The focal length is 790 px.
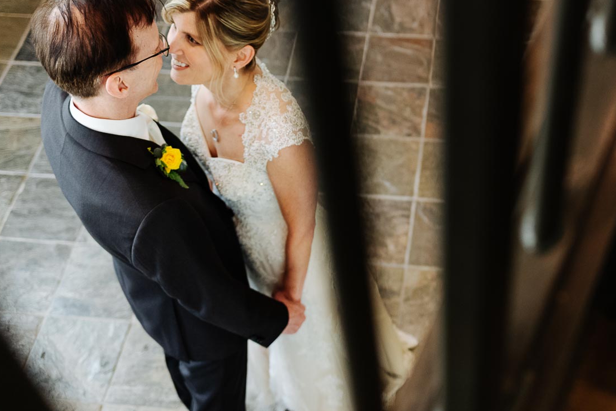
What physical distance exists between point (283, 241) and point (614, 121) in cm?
110

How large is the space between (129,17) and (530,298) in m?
1.01

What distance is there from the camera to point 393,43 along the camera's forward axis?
13.1 feet

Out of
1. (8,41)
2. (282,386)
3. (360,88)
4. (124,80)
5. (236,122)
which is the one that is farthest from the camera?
(8,41)

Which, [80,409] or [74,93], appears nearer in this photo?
[74,93]

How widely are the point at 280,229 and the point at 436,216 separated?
4.19 ft

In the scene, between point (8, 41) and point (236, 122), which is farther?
point (8, 41)

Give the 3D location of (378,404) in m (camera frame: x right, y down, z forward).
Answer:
(0.05, 0.14, 0.55)

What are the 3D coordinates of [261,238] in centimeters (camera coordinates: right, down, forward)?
(-13, 9, 221)

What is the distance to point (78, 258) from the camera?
11.4 feet

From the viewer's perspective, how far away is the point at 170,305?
2058 mm

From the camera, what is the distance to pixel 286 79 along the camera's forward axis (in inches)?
136

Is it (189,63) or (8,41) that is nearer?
(189,63)

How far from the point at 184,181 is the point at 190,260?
0.21 meters

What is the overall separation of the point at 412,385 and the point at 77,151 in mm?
1005

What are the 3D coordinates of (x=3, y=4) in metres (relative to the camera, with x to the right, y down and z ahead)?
(-1.73, -1.15, 4.54)

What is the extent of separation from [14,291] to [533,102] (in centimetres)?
258

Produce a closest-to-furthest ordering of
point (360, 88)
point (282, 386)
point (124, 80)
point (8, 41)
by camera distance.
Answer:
point (124, 80)
point (282, 386)
point (360, 88)
point (8, 41)

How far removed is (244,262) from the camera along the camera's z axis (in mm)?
2270

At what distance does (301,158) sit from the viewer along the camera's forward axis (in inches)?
79.0

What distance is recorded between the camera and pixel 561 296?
1217 mm

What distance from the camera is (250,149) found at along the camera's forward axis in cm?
202

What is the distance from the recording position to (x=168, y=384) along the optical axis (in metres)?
3.06
